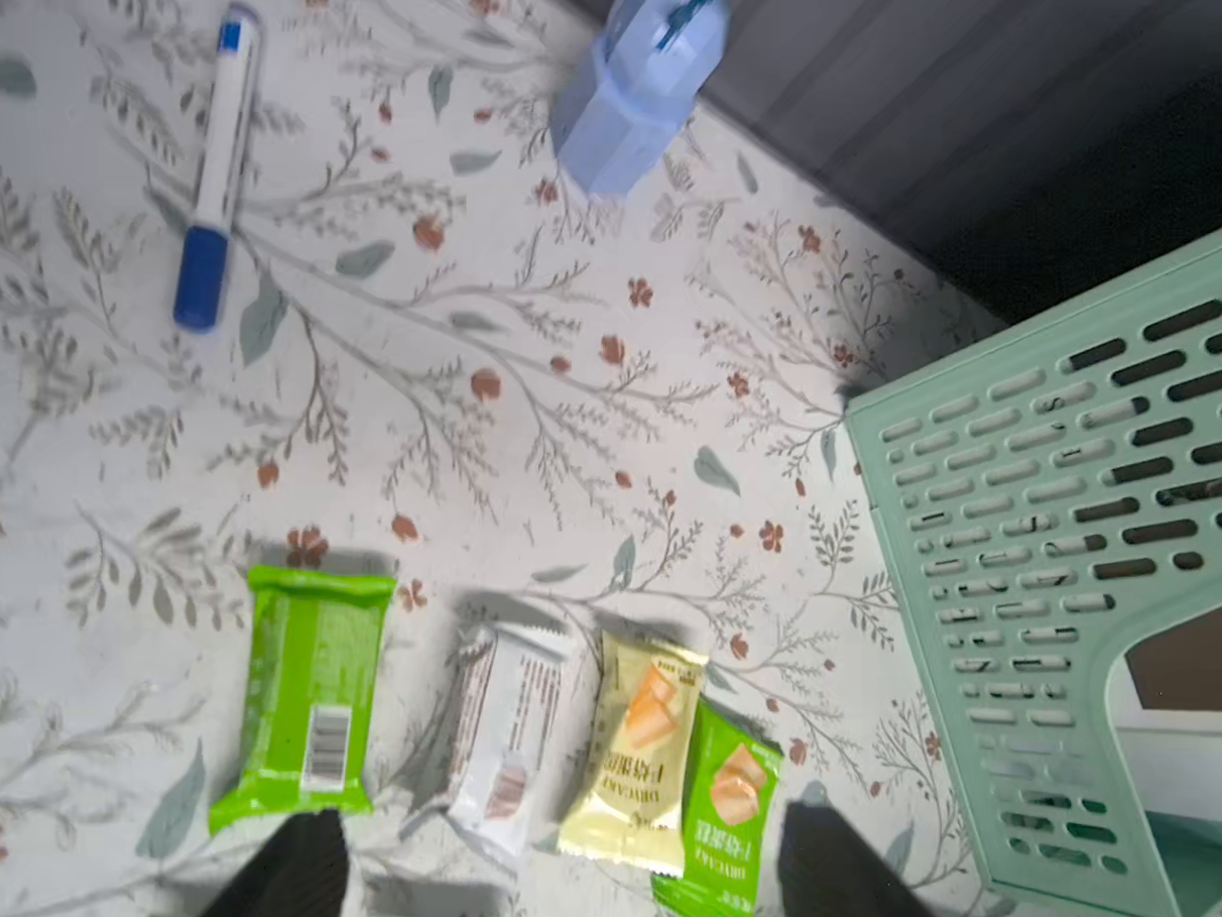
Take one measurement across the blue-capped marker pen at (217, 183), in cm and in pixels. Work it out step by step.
Real size: about 14.3 cm
Endpoints: (193, 331), (246, 8)
Size in pixels = sqrt((246 - 193)^2 + (331 - 8)^2) = 327 px
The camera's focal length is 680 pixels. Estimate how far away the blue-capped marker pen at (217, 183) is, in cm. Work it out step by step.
Distance from the camera = focal length * real size / size in pixels = 680 * 14.3 / 327 = 29.7 cm
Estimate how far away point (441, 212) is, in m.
0.334
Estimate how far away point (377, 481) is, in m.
0.287
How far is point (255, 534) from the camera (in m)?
0.262
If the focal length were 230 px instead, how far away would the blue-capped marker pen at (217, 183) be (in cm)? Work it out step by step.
Distance from the camera = focal length * real size / size in pixels = 230 * 14.3 / 327 = 10.1 cm
